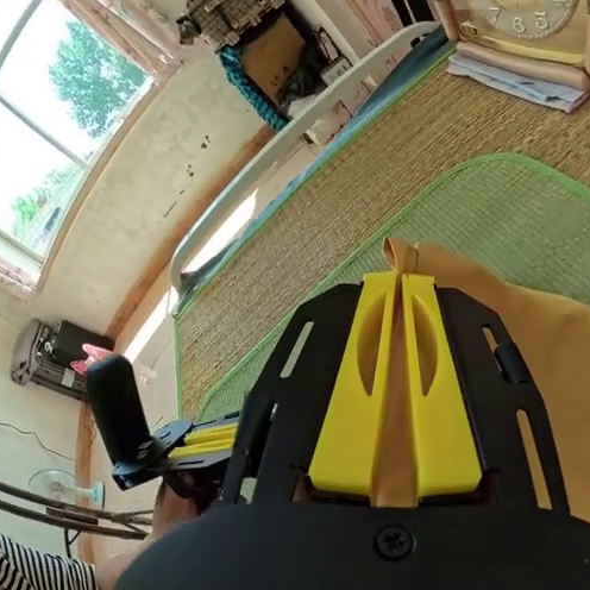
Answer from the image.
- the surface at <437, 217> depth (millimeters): 385
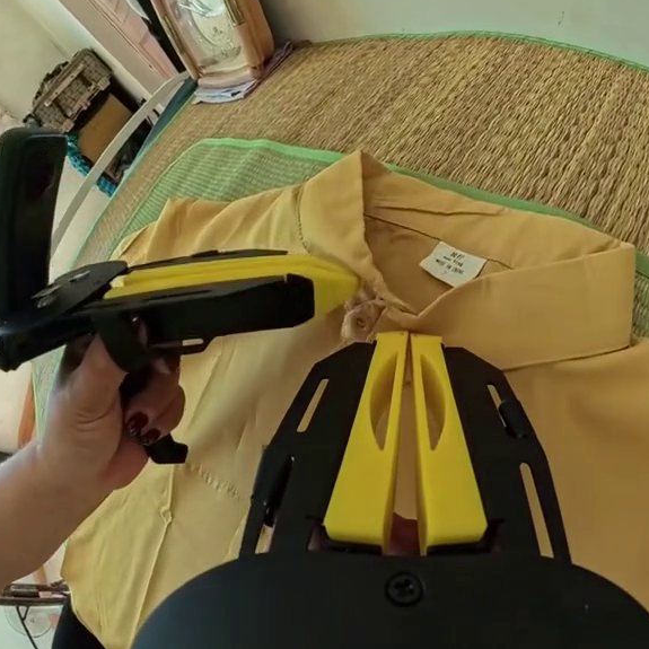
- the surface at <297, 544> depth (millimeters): 56
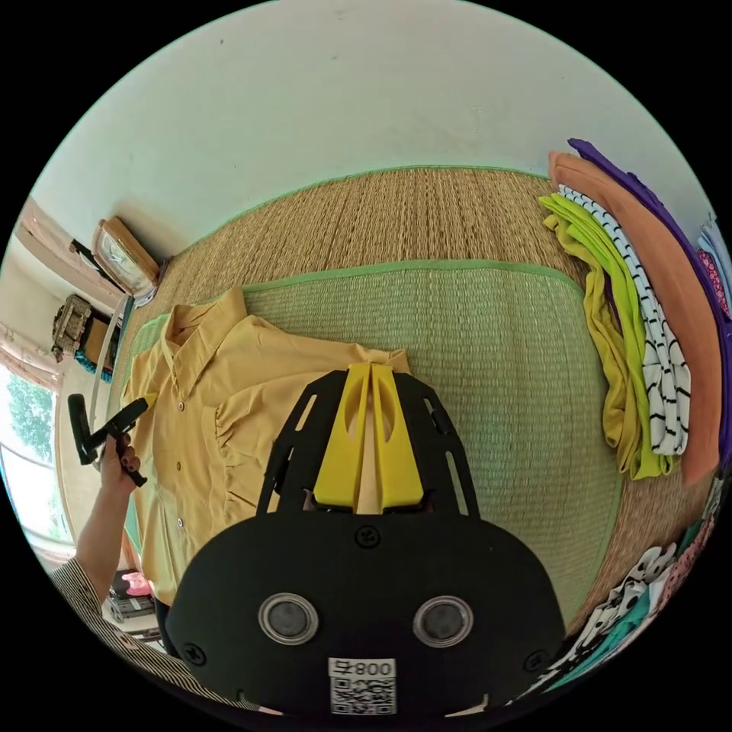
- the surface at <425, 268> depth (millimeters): 224
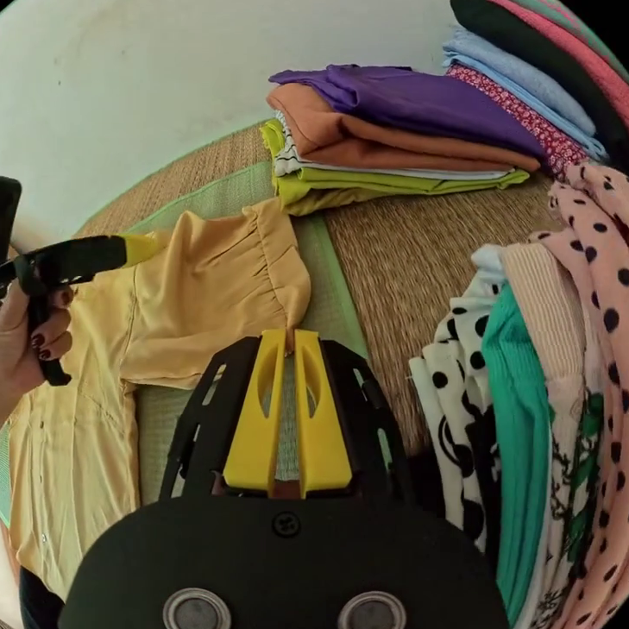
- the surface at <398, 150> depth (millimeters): 216
